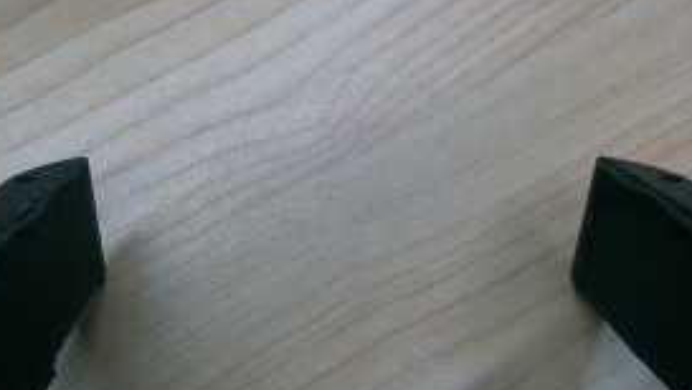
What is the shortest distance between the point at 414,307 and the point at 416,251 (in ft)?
0.034

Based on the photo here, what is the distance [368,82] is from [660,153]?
60mm

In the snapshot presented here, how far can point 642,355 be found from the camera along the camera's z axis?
0.268 feet

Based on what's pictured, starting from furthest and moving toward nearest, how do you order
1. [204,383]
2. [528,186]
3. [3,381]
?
[528,186], [204,383], [3,381]

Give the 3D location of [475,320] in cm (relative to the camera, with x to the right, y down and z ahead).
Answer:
(2.2, 2.2, 9.8)

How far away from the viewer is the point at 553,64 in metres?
0.122

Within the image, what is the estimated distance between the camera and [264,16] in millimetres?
122

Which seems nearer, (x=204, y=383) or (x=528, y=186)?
(x=204, y=383)

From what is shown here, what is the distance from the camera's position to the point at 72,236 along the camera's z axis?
0.077 metres

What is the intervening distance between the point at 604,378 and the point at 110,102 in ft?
0.346

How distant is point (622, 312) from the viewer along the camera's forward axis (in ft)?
0.277

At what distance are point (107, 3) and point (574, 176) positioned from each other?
4.16 inches

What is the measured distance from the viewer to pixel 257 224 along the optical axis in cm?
10.2

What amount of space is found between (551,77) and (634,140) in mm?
21

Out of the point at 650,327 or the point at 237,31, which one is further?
the point at 237,31

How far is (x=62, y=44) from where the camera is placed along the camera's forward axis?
0.375ft

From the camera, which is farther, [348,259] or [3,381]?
[348,259]

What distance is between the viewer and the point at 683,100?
4.76 inches

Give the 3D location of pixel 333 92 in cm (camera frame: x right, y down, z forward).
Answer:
(-0.3, -2.1, 11.5)

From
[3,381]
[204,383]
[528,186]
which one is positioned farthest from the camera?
[528,186]

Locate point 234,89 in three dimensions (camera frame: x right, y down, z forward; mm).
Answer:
(-23, -22, 113)

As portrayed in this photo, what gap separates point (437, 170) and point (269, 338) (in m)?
0.045

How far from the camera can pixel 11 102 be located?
0.107 metres
